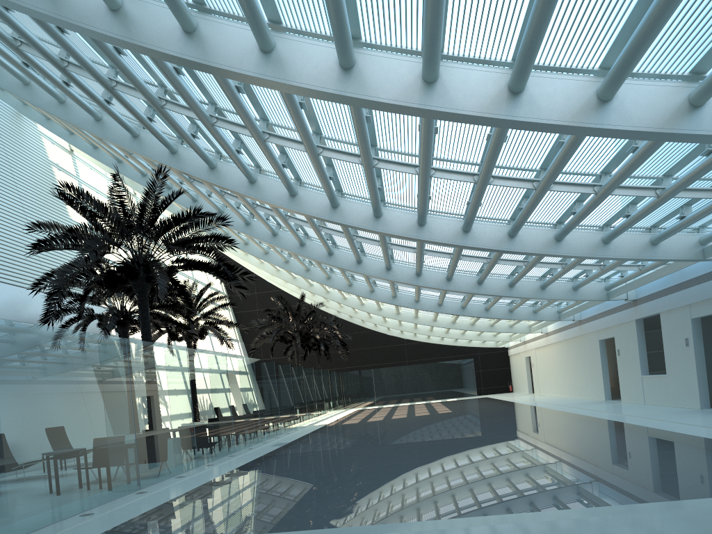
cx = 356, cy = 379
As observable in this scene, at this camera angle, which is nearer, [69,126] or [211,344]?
[69,126]

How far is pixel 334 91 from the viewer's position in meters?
6.87

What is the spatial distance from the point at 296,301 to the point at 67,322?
25461 mm

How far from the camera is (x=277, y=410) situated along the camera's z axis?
70.9 feet

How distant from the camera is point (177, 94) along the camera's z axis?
1045 cm

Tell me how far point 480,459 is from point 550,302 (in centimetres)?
1293

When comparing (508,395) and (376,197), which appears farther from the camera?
(508,395)

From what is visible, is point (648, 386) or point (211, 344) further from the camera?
point (211, 344)

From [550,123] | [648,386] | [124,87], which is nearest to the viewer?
[550,123]

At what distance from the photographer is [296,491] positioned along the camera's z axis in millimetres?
8855

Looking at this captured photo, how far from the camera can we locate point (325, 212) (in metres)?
13.1

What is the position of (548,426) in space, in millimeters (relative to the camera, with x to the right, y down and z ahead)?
(4788, 1160, 15042)

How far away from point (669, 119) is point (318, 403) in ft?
83.4

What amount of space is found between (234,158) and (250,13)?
18.9 feet

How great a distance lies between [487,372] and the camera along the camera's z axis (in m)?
43.2

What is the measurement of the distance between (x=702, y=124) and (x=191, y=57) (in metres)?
5.74

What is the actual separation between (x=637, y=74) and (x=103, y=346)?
8283mm

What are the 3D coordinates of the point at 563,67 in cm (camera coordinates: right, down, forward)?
(230, -346, 671)

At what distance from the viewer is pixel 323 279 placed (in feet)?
83.3

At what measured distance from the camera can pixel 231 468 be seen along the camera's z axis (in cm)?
1282

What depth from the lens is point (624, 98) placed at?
658 cm

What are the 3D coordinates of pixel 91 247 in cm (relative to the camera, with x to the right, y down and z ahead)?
(-527, -263, 1207)

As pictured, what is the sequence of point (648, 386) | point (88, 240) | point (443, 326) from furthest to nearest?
1. point (443, 326)
2. point (648, 386)
3. point (88, 240)
